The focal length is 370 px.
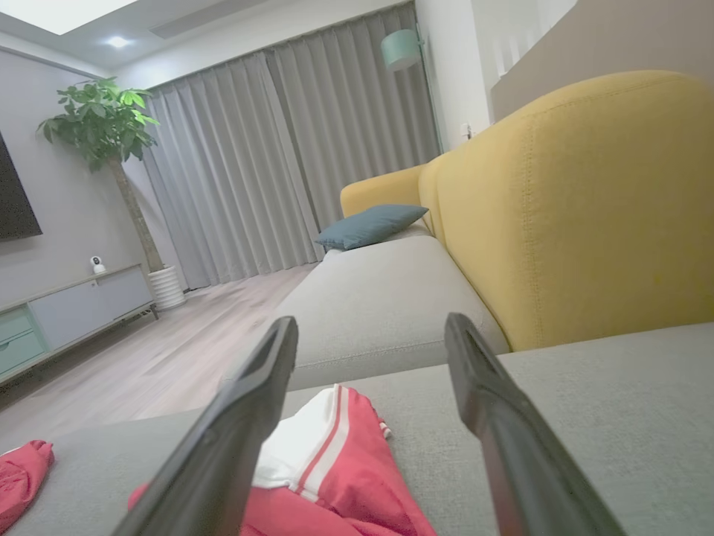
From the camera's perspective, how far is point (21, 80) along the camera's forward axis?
2.825m

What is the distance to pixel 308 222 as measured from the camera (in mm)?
3951

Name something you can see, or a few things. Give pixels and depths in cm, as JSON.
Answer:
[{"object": "garment", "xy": [350, 461], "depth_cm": 24.0}]

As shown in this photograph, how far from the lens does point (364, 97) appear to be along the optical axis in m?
3.674

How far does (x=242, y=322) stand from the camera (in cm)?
231.7

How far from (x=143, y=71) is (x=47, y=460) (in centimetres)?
437.1

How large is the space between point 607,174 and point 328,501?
20.13 inches

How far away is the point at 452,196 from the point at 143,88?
13.065 feet

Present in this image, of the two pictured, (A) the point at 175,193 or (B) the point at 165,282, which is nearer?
(B) the point at 165,282

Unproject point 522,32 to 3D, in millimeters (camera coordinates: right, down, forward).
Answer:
(714, -1014, 1613)

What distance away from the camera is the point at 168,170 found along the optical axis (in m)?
4.008

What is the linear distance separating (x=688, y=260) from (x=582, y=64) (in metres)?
0.600

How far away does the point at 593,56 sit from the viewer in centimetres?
81.2

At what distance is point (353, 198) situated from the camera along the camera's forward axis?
3.027 m

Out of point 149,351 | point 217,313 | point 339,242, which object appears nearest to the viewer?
point 339,242

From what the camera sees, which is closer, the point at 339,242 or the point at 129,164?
the point at 339,242

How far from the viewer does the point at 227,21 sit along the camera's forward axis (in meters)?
3.610

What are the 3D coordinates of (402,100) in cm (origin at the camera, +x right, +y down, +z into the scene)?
(44.3, -160.0, 363.4)
